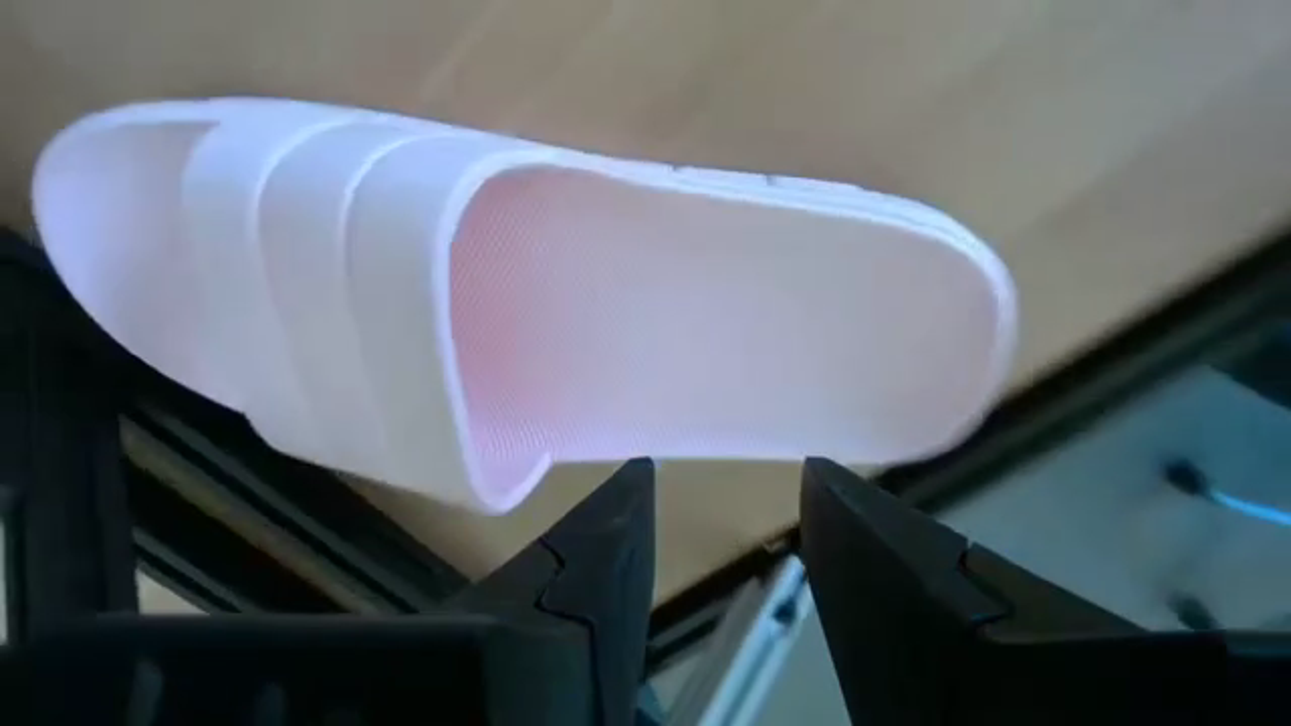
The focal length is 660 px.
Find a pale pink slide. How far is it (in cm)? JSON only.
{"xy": [271, 212], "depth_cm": 15.7}
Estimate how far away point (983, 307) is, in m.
0.18
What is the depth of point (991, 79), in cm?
17.7
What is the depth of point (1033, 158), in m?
0.19
